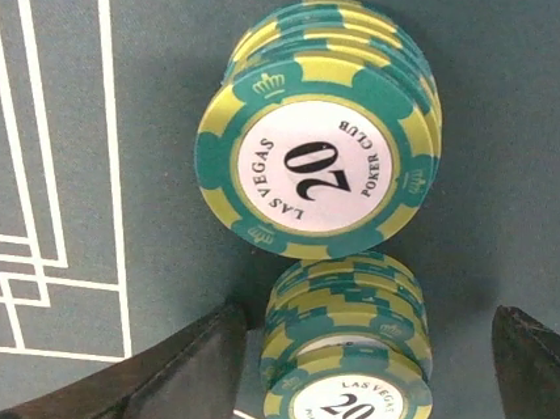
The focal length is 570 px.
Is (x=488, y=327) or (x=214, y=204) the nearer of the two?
(x=214, y=204)

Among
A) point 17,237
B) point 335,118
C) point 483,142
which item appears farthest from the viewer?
point 17,237

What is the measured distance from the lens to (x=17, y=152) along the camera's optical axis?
0.13 metres

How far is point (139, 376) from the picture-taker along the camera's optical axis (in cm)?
9.6

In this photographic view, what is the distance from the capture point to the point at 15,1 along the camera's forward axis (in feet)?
0.35

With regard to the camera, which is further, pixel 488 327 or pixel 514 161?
pixel 488 327

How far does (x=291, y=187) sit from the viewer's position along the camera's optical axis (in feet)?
0.32

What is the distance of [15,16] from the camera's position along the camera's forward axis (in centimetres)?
10.9

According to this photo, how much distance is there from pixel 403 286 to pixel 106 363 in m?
0.09

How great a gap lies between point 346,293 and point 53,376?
0.09 metres

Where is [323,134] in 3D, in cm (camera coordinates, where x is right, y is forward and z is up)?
(0.7, 9.2, 1.2)

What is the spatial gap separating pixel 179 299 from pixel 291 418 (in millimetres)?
42

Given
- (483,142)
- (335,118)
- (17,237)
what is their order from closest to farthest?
(335,118) → (483,142) → (17,237)

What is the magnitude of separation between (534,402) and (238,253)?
0.244ft

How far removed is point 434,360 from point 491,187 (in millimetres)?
61

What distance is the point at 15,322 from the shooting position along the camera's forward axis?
15.7 cm

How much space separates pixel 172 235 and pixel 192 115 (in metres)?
0.03

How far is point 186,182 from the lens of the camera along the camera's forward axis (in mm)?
128

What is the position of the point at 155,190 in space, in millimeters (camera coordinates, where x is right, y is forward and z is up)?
(-26, 129, 4)

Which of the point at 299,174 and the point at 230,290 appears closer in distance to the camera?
the point at 299,174

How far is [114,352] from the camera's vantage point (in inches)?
6.39

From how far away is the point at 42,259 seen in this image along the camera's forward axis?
143mm

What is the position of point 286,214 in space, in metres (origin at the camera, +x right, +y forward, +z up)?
(0.002, 0.102, -0.001)
